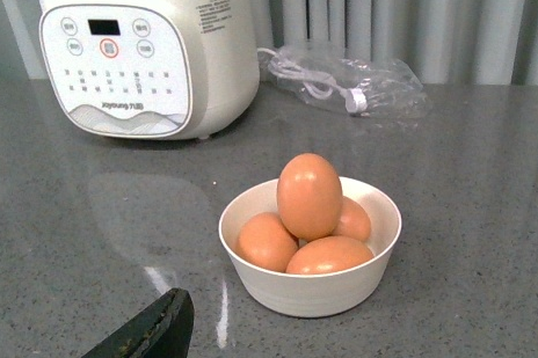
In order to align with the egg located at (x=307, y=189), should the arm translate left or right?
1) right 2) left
2
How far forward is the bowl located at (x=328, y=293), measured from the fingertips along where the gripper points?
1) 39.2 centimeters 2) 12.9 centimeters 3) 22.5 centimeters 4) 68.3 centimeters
2
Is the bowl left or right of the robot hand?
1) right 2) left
2
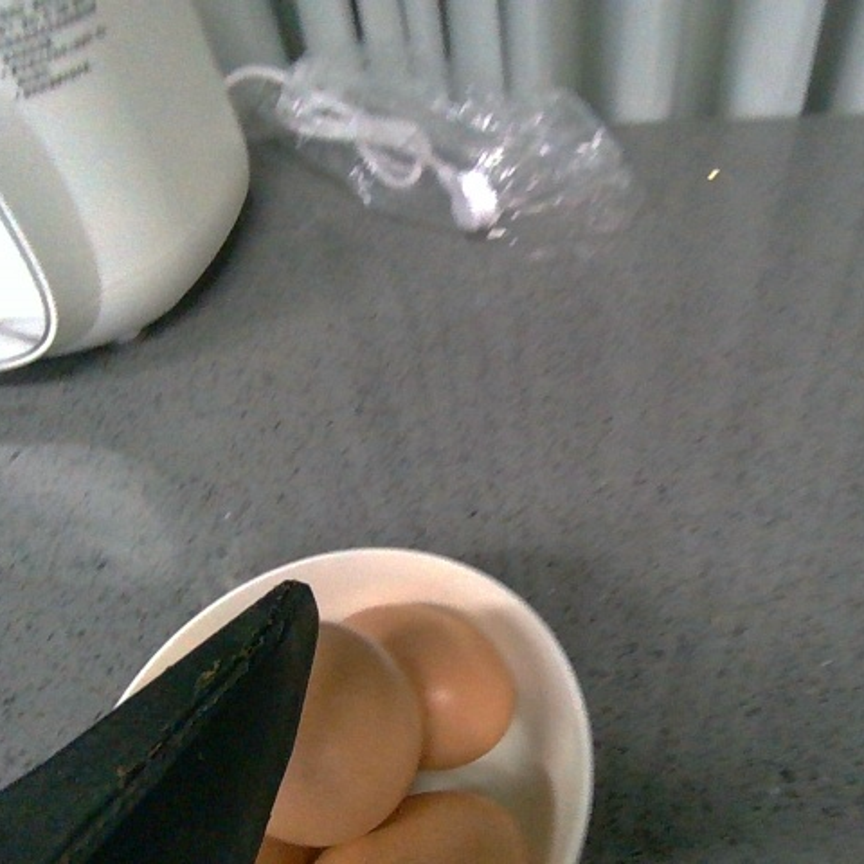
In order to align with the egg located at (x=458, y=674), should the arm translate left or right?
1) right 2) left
2
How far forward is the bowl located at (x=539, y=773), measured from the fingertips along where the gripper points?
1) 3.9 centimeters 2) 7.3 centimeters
1
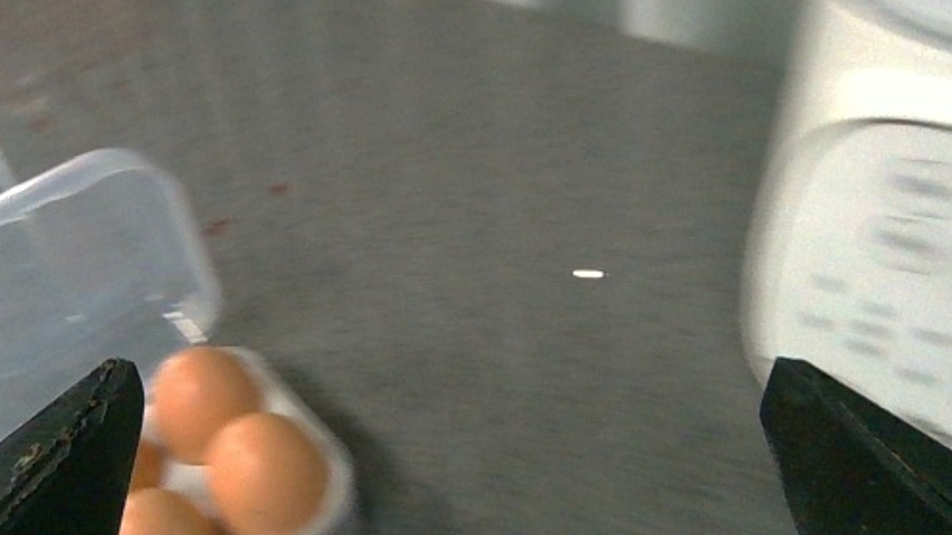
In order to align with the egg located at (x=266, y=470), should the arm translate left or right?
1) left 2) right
1
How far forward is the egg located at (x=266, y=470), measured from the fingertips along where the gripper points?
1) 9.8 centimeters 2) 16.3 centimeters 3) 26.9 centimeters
1
